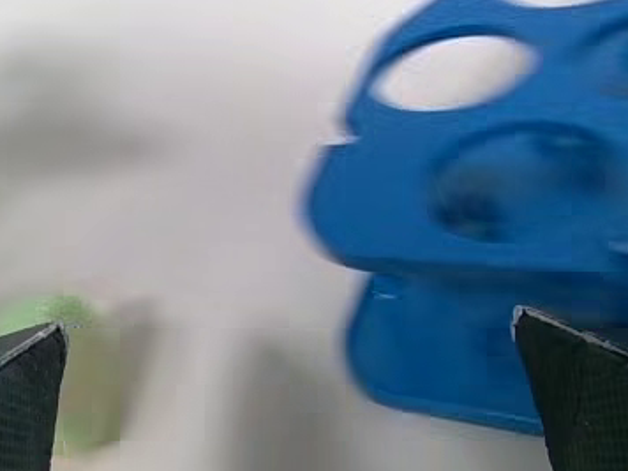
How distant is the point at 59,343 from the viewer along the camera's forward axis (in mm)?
92

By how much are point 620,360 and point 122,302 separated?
12.7 cm

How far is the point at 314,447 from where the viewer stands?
0.13 m

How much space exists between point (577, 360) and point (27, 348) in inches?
2.60

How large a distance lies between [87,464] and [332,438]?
5.3cm

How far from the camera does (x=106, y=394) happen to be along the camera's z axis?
149 mm

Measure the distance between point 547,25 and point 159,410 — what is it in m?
0.11

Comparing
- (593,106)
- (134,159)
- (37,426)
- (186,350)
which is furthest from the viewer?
(134,159)

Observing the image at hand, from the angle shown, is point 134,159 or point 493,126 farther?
point 134,159

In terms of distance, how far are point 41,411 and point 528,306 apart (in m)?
0.07

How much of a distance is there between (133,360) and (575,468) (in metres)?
0.10

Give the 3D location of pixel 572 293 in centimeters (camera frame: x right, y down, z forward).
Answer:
(3.5, 0.8, 10.1)

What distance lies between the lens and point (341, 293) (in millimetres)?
162

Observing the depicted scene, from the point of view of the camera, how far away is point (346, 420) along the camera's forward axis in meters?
0.14

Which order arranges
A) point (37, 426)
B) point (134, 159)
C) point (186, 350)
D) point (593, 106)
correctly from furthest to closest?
1. point (134, 159)
2. point (186, 350)
3. point (593, 106)
4. point (37, 426)

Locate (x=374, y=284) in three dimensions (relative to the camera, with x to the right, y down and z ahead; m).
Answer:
(0.013, 0.011, 0.155)

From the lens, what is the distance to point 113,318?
171 millimetres

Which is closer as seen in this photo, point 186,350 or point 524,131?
point 524,131

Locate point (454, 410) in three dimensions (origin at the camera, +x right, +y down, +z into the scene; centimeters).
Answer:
(2.5, 3.2, 13.0)

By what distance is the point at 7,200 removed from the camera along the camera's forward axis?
0.738ft

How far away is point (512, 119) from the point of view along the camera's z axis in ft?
0.40

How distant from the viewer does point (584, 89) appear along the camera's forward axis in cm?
12.4
